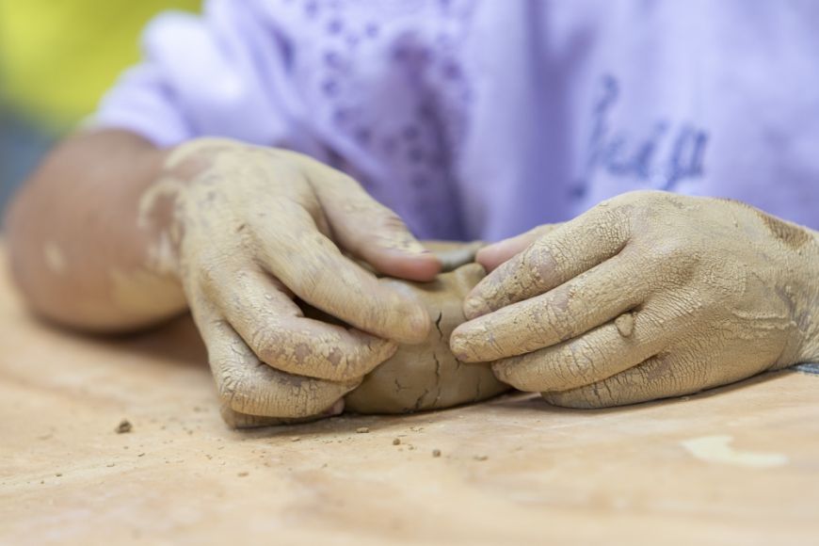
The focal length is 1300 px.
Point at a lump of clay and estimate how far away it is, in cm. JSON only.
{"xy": [429, 358], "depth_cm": 42.7}
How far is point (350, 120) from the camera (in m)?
0.58
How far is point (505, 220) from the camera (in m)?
0.57
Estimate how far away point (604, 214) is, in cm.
40.6
